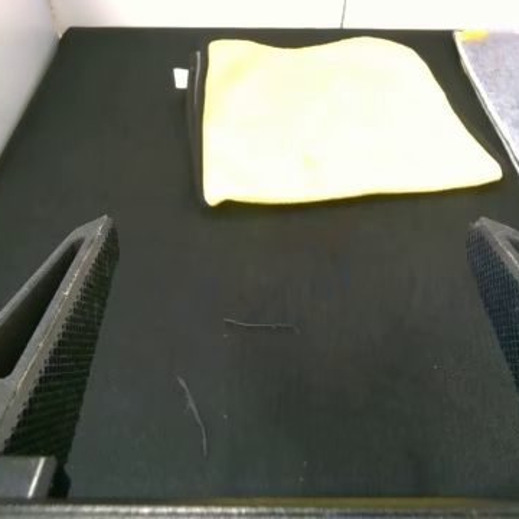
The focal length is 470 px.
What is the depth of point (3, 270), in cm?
36.9
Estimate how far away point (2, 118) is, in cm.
48.1
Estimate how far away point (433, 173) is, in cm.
45.8
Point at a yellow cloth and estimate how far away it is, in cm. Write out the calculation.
Pixel: (333, 124)
Edge pixels: (202, 122), (456, 117)
Span in the image = √((456 - 202)² + (122 - 117)²) = 254 px
Real span ≈ 28.5 cm
Depth = focal length · real span / span in the image = 470 · 28.5 / 254 = 52.7 cm
